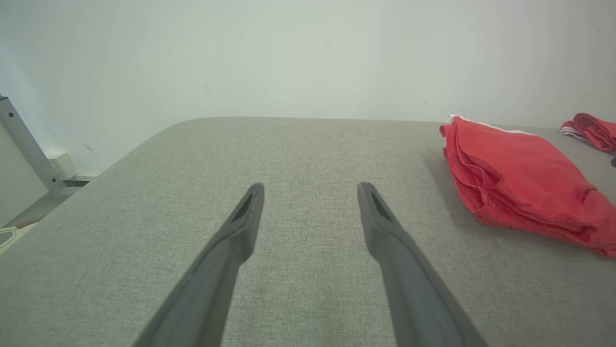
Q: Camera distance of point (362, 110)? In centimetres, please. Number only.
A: 65.3
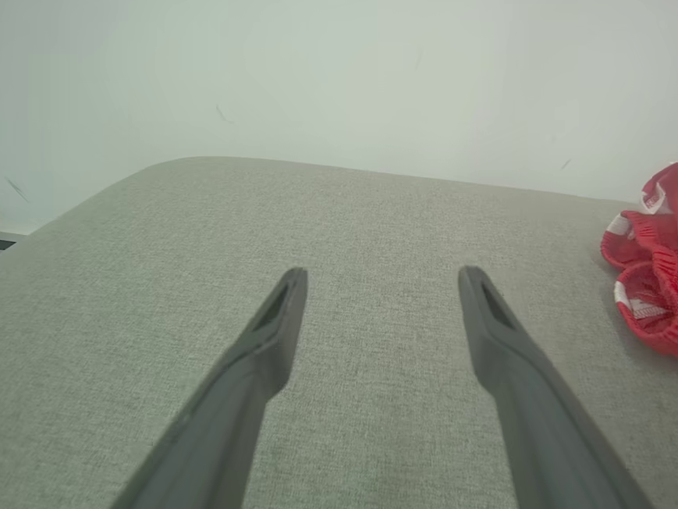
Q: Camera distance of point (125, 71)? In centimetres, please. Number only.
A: 66.7
